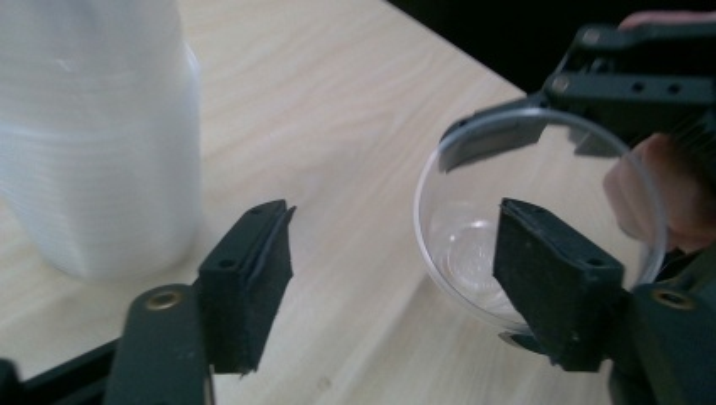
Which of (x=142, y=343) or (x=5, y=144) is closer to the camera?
(x=142, y=343)

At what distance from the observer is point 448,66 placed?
40.8cm

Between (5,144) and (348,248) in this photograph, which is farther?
(348,248)

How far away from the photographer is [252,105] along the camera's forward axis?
269 millimetres

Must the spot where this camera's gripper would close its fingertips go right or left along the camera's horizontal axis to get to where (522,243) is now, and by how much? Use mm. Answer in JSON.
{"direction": "right", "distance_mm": 29}

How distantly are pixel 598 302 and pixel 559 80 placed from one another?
0.281ft

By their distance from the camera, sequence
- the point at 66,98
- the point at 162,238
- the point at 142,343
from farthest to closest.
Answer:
1. the point at 162,238
2. the point at 66,98
3. the point at 142,343

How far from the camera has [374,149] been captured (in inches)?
11.12

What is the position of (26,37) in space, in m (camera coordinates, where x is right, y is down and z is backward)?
(-0.077, -0.038, -0.084)

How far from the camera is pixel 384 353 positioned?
188 mm

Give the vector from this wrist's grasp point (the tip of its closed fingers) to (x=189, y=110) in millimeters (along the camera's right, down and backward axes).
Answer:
(-72, -42, -21)

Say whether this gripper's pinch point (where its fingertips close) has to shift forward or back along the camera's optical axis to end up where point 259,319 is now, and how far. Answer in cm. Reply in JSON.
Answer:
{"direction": "back", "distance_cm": 3.6}

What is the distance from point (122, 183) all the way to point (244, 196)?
0.313 feet

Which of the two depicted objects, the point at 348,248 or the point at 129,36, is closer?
the point at 129,36

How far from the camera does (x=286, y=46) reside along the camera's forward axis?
33.0cm

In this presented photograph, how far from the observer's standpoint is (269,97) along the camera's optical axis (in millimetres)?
280

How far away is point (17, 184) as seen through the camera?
118 mm

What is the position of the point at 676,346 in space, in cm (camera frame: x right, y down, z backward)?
(4.7, 2.1, -5.4)

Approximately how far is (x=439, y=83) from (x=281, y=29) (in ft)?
0.54

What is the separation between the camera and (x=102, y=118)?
0.10 meters

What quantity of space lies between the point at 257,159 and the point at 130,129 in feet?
0.42

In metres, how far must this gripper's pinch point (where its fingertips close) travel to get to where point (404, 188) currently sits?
0.16

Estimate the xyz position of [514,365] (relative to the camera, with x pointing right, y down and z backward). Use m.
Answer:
(0.089, 0.093, -0.207)

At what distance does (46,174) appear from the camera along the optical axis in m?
0.11

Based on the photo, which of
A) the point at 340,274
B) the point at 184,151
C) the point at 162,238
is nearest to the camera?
the point at 184,151

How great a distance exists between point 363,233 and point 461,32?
0.40 m

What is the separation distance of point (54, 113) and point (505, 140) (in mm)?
138
